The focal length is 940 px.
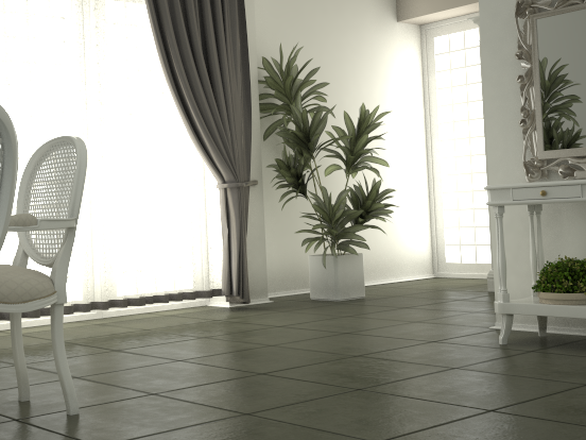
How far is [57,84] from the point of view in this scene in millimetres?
6162

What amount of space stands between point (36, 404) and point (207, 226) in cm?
341

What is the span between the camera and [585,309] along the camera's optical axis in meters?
4.55

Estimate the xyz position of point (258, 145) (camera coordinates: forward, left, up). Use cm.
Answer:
(749, 28, 60)

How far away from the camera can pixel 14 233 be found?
5910 millimetres

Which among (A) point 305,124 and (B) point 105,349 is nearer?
(B) point 105,349

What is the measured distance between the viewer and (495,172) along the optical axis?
17.9 ft

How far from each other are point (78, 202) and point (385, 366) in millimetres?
1661

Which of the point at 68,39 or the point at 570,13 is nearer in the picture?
the point at 570,13

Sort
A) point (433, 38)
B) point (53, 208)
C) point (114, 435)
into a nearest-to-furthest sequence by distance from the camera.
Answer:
point (114, 435)
point (53, 208)
point (433, 38)

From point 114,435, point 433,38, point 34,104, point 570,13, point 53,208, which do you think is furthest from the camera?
point 433,38

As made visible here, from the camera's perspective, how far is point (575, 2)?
196 inches

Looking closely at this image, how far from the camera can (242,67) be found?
7.18 m

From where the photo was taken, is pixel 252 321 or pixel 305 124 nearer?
pixel 252 321

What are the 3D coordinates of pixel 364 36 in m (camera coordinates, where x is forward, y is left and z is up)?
(8.84, -0.67, 1.72)

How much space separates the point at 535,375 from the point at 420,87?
574 cm

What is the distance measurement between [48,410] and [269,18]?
5.16 metres

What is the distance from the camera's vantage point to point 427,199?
940 cm

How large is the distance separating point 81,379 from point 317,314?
260 cm

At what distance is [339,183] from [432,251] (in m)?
1.43

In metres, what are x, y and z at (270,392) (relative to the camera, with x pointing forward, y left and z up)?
(3.78, 0.09, -0.69)

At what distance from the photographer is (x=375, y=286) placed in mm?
8643

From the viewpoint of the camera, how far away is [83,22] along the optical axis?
20.8 ft
